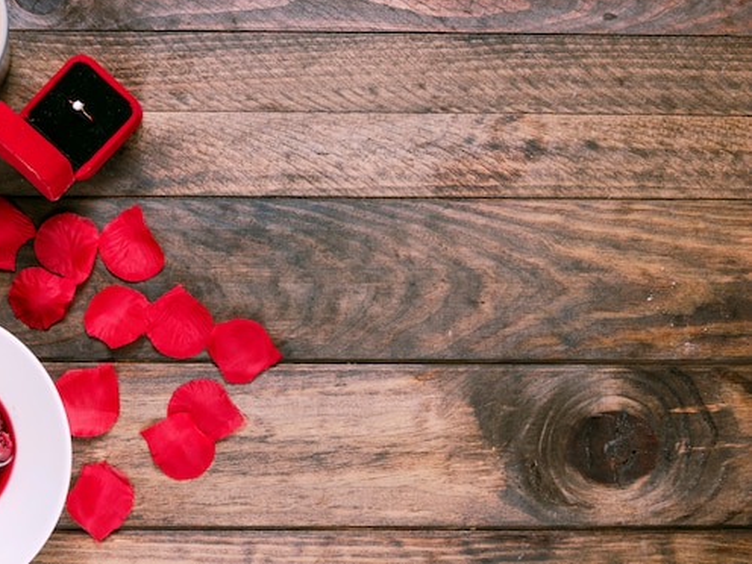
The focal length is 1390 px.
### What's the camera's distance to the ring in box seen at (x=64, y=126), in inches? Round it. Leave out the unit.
27

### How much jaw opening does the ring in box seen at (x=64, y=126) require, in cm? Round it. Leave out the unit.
5

